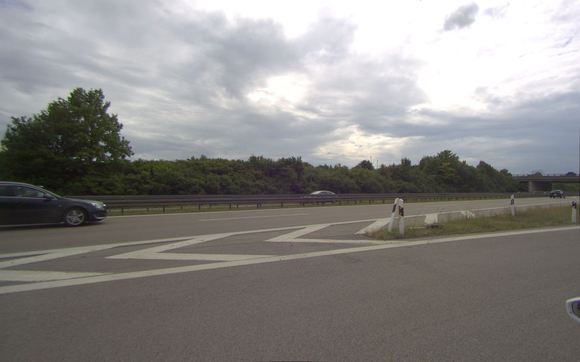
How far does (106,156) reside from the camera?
3121 centimetres

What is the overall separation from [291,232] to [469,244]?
4.65 metres

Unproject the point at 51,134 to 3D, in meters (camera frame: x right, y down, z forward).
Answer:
(-22.50, -4.38, 27.85)

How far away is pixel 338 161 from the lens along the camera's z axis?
6666 centimetres

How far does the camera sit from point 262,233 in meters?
8.71

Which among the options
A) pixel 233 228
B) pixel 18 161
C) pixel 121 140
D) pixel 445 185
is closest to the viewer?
pixel 233 228

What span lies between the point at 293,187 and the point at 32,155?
3116cm

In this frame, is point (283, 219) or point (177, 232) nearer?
point (177, 232)

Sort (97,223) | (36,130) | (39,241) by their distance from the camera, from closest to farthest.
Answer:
1. (39,241)
2. (97,223)
3. (36,130)

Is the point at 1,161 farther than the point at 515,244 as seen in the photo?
Yes

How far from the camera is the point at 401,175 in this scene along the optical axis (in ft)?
231

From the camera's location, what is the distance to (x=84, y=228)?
9129 millimetres

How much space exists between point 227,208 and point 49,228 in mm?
9072

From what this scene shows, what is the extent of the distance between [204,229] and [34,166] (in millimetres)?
28905

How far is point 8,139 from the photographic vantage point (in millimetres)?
27534

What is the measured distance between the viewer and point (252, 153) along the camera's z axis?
4794 centimetres

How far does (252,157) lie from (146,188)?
1779 centimetres

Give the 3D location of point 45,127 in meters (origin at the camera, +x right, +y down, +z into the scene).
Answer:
(-23.17, -5.01, 27.94)

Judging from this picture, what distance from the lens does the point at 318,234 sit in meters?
8.55

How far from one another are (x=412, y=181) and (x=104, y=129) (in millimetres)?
61729

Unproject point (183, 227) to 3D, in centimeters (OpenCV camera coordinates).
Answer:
(-346, 137, 944)

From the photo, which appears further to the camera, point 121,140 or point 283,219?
point 121,140

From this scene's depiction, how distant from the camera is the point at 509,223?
36.0ft
